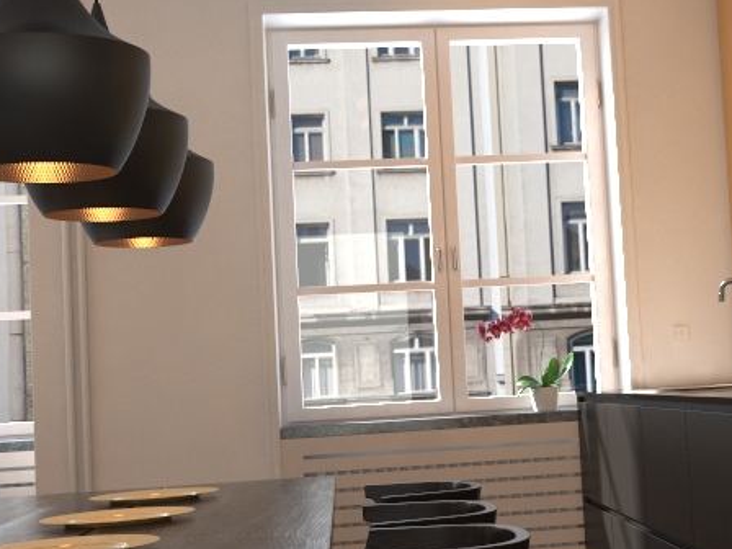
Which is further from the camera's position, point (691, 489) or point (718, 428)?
point (691, 489)

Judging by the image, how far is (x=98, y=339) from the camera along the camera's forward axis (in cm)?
587

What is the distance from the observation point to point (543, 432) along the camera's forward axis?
5855mm

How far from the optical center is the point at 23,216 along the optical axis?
60.2 m

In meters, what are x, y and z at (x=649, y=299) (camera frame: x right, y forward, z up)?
(1.17, 5.91, -0.11)

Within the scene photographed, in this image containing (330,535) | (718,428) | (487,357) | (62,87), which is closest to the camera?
(62,87)

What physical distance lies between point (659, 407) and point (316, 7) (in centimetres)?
244

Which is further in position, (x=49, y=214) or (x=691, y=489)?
(x=691, y=489)

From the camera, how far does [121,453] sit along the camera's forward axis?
5.84 m

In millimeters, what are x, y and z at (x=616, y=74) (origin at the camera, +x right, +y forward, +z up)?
(1046, 5964, 838)

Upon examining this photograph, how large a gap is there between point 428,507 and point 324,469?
88.7 inches

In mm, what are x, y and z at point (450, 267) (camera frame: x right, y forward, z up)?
(359, 6141, 31)

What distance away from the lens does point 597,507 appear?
5547 millimetres

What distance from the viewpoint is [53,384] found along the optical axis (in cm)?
585

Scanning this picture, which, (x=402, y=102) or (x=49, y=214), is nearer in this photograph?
(x=49, y=214)

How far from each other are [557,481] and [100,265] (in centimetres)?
202

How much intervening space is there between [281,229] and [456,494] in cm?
242

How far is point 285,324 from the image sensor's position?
6.11 metres

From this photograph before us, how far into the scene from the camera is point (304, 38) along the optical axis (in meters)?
6.20

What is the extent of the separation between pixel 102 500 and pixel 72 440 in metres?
1.77

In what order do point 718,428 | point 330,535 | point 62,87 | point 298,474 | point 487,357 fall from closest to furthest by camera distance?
point 62,87 < point 330,535 < point 718,428 < point 298,474 < point 487,357

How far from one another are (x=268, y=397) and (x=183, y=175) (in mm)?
1878

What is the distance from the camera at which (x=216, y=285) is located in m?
5.89
